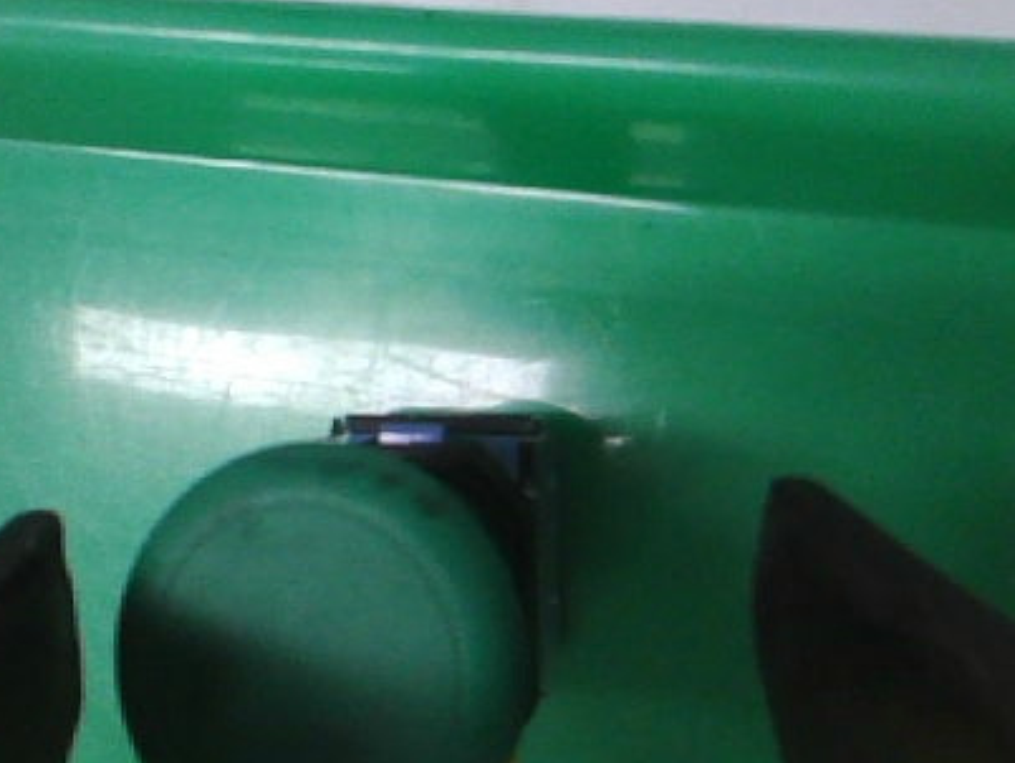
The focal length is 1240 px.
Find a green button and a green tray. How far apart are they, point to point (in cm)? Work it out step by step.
Green button: pixel (326, 658), depth ≈ 11.1 cm
Green tray: pixel (102, 241), depth ≈ 20.5 cm
Gap across the image ≈ 5.7 cm
Depth gap = 20.5 - 11.1 = 9.4 cm
Straight-line distance = sqrt(gap across the image^2 + depth gap^2) = sqrt(5.7^2 + 9.4^2) = 11.0 cm
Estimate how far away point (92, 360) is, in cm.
20.4
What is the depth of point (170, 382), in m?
0.201
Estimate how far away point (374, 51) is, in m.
0.170
